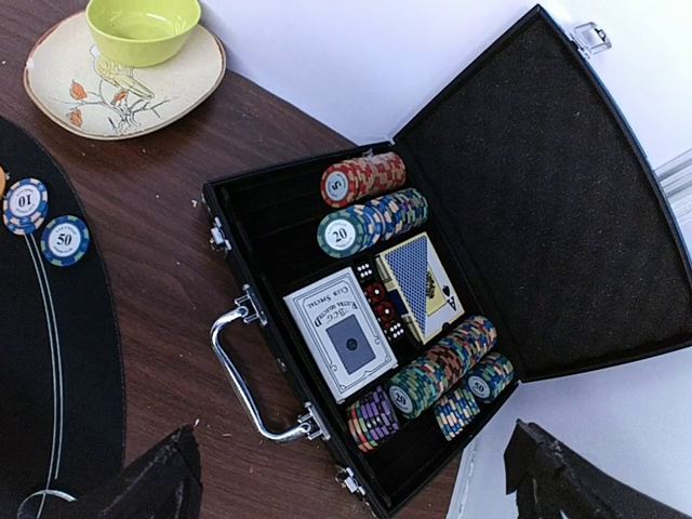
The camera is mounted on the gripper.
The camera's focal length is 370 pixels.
[request] Left or right: which way must the jaws travel to line up with the black hinged case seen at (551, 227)? Answer in JSON.
[reply] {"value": "right"}
[request] In the image from the wrist camera, what shift lines the gripper up on the plate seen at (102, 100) in millimetres? Answer in JSON. Positive means left and down.
[reply] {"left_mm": 227, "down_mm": -113}
[request] How far forward of the tool tip is the plate, along the tool axis in millimetres? Answer in JSON.
[reply] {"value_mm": 229}
[request] How far is the green bowl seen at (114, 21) laterally from where the fingertips are in millimetres? Answer in JSON. Positive means left.
[reply] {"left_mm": 237}
[request] On the wrist camera, does the arm need to shift up or down to be pointed dead at the green bowl? Answer in JSON.
[reply] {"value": "up"}
[request] Along the direction of approach, how far does the black hinged case lie ahead of the tips in millimetres? Answer in JSON.
[reply] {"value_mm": 211}
